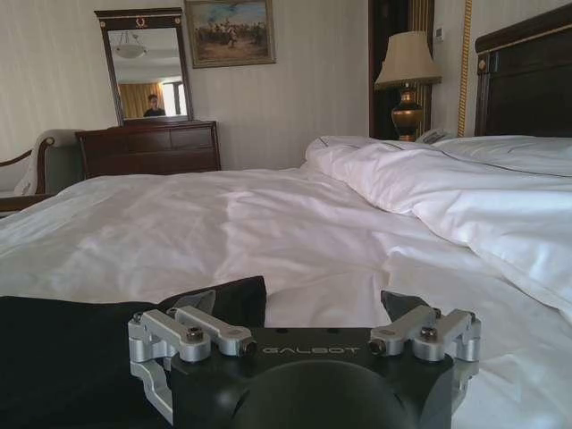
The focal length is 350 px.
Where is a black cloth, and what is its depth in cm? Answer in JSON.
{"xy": [66, 377], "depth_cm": 32.7}
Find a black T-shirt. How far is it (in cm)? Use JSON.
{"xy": [159, 112], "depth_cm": 334.6}
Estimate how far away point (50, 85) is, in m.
3.19
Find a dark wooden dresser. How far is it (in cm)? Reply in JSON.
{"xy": [183, 147], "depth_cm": 304.0}
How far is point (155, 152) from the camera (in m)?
3.02
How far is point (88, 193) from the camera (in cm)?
123.4
